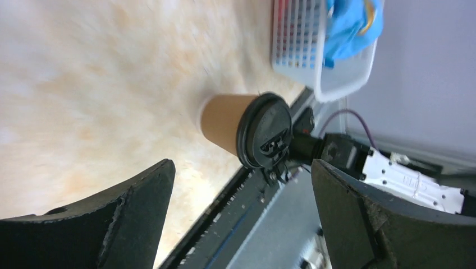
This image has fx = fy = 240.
remaining stroke from the gripper tips to the black lid (inches) ... 3.6
the black lid left or right of hand ... right
the brown cup depth (inches) ... 11.1
